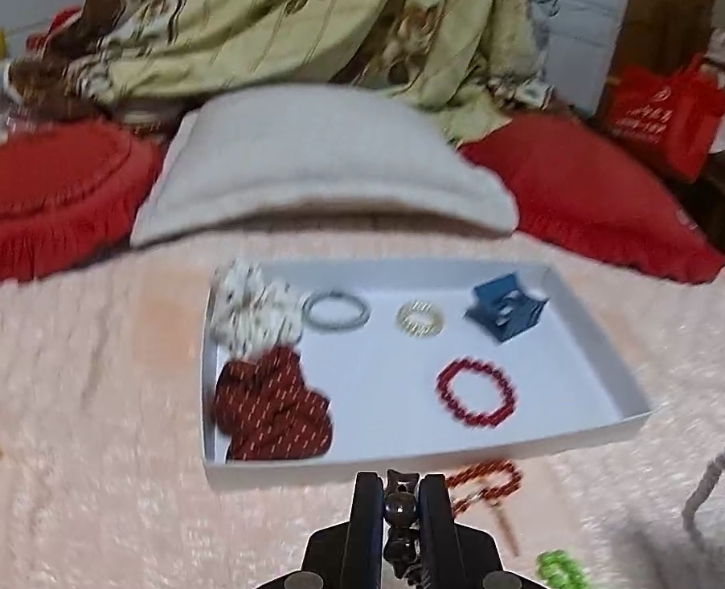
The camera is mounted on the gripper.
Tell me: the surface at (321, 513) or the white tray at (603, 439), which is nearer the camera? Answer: the surface at (321, 513)
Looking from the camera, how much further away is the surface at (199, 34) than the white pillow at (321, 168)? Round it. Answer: 35 cm
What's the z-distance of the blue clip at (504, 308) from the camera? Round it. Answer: 43 cm
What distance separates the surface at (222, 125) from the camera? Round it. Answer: 55 cm
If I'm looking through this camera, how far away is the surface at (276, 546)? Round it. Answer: 26 cm
